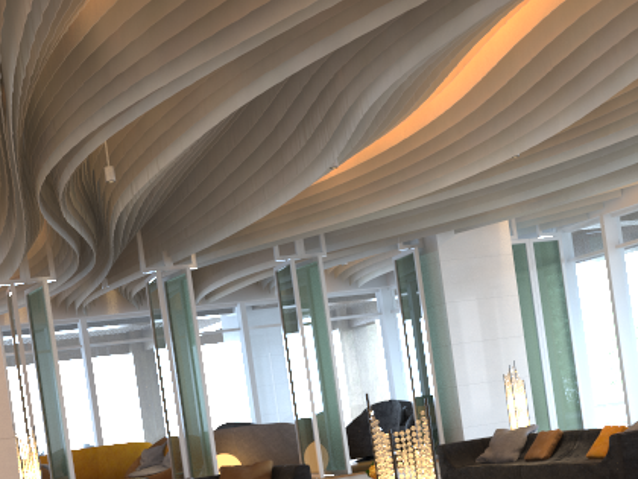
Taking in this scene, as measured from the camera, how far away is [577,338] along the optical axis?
21452 mm

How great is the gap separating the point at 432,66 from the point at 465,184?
5220 millimetres

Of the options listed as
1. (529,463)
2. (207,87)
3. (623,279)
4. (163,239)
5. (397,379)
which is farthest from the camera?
(397,379)

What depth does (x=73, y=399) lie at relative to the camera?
2542 centimetres

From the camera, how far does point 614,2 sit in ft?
33.6

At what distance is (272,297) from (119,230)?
9846 mm

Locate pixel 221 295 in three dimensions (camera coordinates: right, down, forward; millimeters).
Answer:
(-1808, 1050, 25069)

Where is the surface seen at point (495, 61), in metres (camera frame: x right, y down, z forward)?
(1.53, -1.52, 11.92)

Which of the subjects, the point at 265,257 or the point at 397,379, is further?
the point at 397,379

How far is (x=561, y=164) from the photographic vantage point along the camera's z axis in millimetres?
16637

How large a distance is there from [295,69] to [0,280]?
1057cm

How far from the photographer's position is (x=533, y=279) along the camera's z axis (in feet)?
69.4

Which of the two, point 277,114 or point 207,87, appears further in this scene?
point 277,114

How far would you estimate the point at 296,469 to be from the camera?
15067 millimetres

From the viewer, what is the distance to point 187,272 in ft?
62.1

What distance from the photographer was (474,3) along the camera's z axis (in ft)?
28.9

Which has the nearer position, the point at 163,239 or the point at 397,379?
the point at 163,239

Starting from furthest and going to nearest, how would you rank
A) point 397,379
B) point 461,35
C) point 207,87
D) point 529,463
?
point 397,379 → point 529,463 → point 207,87 → point 461,35

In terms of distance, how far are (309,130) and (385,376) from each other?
1571cm

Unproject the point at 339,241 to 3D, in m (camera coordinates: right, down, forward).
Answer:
(0.30, 0.03, 19.97)

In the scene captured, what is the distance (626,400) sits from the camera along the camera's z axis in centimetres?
2003

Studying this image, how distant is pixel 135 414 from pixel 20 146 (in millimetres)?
14575

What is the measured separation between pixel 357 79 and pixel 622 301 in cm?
1052
